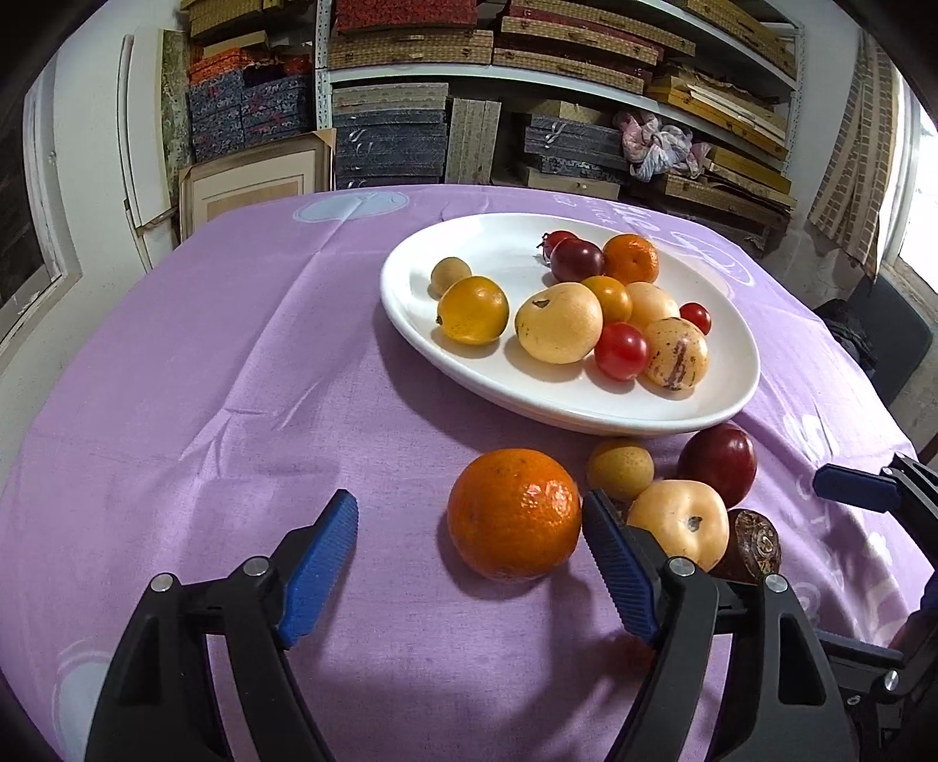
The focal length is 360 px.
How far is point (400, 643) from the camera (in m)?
0.103
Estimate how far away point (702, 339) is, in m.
0.168
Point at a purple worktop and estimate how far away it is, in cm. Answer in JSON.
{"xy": [234, 381], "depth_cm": 18.4}
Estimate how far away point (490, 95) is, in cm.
95.3
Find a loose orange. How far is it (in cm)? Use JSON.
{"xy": [514, 514], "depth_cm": 10.1}
